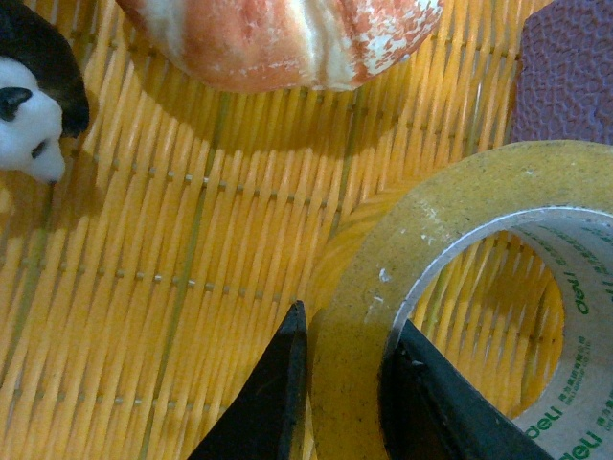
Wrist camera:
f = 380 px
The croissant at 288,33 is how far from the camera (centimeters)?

about 8.9 cm

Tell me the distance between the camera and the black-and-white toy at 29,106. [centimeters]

about 8.7 cm

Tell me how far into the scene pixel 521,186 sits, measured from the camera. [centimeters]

about 8.2 cm

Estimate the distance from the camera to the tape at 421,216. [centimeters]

about 8.0 cm

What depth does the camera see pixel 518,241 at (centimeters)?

about 14.4 cm

